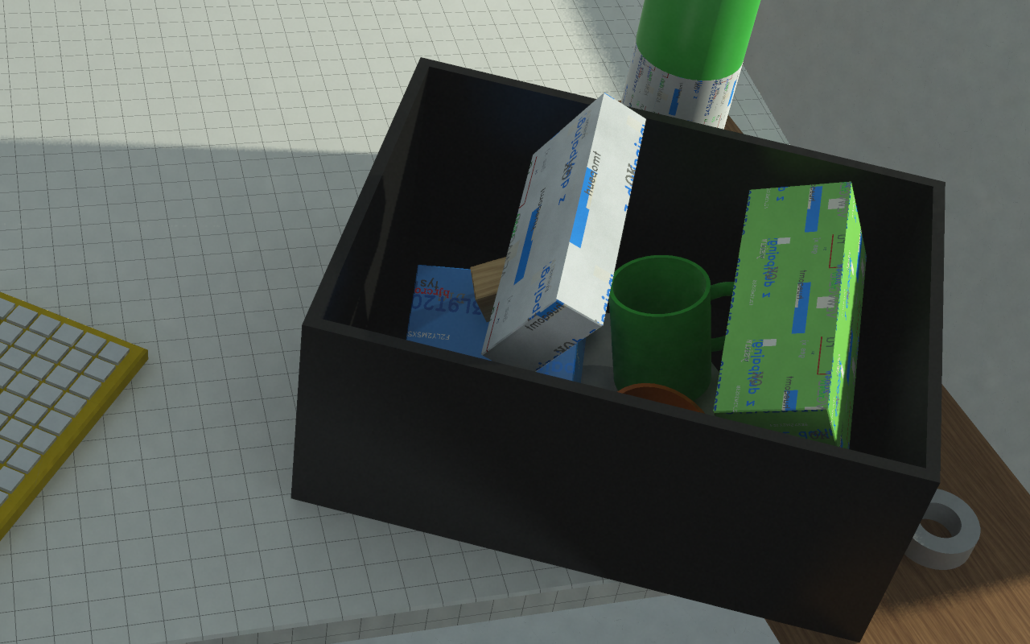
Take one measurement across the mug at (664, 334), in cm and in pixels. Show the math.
Actual size ≈ 9.4 cm
Edges: (656, 383), (677, 256)
Apparent size = √((677 − 656)² + (383 − 256)²) = 129 px
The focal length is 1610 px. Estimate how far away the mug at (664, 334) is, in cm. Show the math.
Distance from the camera = focal length × actual size ÷ apparent size = 1610 × 9.4 ÷ 129 = 117.3 cm
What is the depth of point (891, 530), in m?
1.011
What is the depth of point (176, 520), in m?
1.087
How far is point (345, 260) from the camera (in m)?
1.042
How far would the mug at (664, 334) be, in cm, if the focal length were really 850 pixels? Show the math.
Distance from the camera = focal length × actual size ÷ apparent size = 850 × 9.4 ÷ 129 = 61.9 cm
